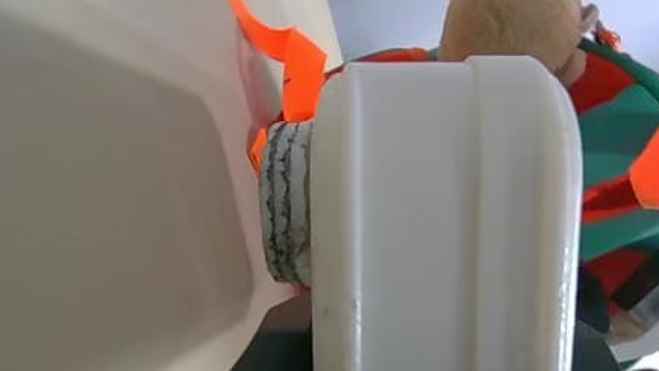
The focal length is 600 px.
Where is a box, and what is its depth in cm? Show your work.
Location: (443, 327)
Endpoints: (314, 342), (571, 342)
Span in pixels = 571 - 314 = 257 px
Actual span ≈ 2.7 cm
Depth = focal length × actual span / span in pixels = 600 × 2.7 / 257 = 6.3 cm
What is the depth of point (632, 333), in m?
0.30
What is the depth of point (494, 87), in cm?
6.5
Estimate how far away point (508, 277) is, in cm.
6.2
